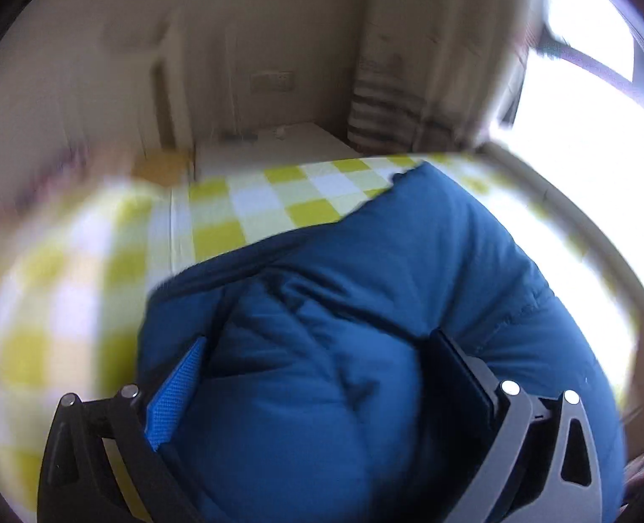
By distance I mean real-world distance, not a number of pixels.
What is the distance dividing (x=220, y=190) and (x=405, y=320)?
0.313 m

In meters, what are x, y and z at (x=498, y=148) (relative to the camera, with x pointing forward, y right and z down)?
(0.511, 0.456, -0.289)

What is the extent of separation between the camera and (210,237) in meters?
0.267

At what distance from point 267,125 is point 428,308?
41.37 inches

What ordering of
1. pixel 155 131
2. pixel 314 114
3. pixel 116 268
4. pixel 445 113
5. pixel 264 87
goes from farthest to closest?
pixel 314 114
pixel 264 87
pixel 155 131
pixel 445 113
pixel 116 268

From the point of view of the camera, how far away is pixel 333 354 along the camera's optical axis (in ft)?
0.319

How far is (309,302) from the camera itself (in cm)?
11.1

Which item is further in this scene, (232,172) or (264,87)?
(264,87)

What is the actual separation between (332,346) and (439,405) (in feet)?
0.171

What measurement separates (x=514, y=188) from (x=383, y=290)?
544 mm

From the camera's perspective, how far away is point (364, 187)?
363mm

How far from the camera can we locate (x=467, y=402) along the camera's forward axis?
7.1cm

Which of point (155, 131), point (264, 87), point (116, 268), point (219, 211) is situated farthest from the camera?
point (264, 87)

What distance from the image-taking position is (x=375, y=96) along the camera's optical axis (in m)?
0.756

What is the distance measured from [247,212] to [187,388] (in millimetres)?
247

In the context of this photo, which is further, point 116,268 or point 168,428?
point 116,268

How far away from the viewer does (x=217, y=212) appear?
0.978 ft

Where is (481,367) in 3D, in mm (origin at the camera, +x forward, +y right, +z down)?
(78, 59, 39)

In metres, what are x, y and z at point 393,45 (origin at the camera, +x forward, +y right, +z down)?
(0.616, 0.240, -0.714)

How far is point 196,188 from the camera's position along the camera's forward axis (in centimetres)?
33.7

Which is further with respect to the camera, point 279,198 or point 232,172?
point 232,172

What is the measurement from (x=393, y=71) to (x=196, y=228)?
81.9 centimetres

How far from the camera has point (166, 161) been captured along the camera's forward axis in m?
0.728
